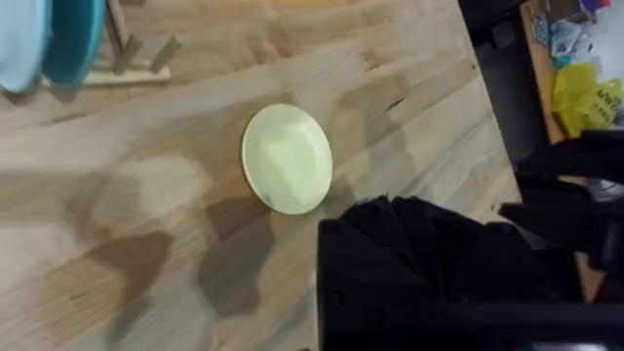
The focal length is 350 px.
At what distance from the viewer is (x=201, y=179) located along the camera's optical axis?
1.003 ft

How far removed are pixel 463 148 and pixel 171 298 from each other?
54.9 centimetres

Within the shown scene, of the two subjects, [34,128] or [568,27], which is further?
[568,27]

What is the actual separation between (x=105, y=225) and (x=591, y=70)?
1.994 m

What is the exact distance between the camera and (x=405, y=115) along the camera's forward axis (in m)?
0.529

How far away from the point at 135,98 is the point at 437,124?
18.42 inches

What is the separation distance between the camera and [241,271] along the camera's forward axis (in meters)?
0.317

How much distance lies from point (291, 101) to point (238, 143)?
86 millimetres

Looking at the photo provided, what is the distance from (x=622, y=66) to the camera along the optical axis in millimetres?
1707

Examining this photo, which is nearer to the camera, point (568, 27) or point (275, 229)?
point (275, 229)

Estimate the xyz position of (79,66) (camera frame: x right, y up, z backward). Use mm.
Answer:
(-125, 61, -193)

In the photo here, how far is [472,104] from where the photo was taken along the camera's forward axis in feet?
2.261

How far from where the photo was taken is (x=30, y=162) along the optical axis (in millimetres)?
231

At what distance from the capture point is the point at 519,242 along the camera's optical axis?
154mm

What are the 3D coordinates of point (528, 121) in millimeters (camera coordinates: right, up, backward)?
(1046, 275, -1690)

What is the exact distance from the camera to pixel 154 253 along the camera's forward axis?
0.891 ft

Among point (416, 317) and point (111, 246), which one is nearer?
point (416, 317)
